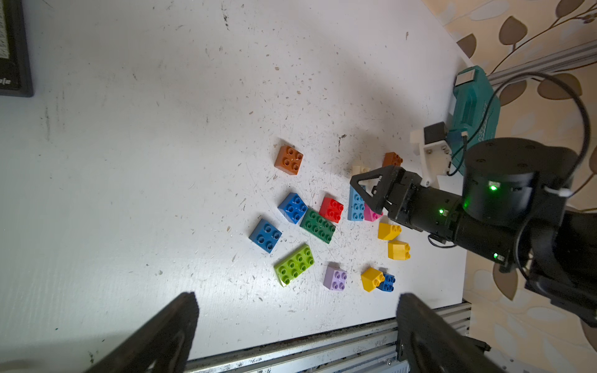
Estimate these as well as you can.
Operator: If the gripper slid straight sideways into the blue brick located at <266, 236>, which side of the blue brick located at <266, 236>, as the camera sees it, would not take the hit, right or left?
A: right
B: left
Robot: B
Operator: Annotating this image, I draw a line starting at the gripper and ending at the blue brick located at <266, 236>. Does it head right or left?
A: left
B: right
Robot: A
